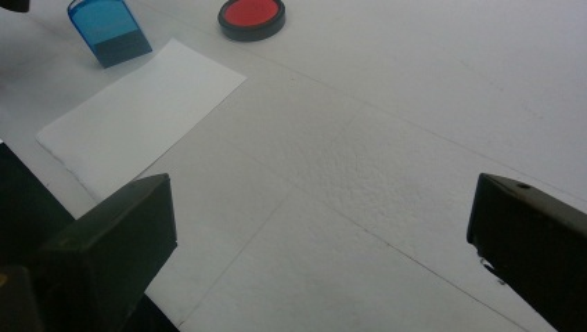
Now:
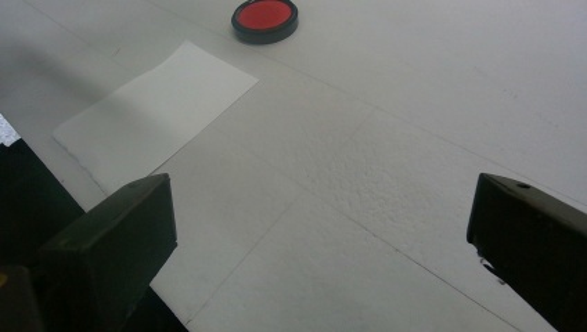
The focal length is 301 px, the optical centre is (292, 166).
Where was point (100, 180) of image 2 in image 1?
[87, 183]
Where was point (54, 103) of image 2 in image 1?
[37, 105]
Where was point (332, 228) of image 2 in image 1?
[324, 225]
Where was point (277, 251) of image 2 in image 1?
[269, 249]
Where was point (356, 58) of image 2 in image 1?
[344, 54]
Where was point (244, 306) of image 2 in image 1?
[237, 305]
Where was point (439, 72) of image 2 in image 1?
[427, 66]
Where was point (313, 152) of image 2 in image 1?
[303, 149]
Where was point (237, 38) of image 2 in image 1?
[224, 35]
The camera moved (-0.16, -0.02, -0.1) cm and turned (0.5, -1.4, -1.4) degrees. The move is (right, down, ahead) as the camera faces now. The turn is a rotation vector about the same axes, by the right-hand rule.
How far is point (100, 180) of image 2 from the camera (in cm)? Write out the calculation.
Match in image 1: (87, 183)
Lens distortion: small
With the camera's turn undone = (87, 183) rotated by (-0.5, 1.4, 1.4) degrees = (97, 180)
Disparity in x = 97 - 100 = -3 px, too small to triangulate
Estimated depth ≈ 22.5 cm
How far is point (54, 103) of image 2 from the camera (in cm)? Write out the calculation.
Match in image 1: (37, 105)
Lens distortion: small
With the camera's turn undone = (37, 105) rotated by (-0.5, 1.4, 1.4) degrees = (51, 103)
Disparity in x = 51 - 54 = -3 px, too small to triangulate
Estimated depth ≈ 27.8 cm
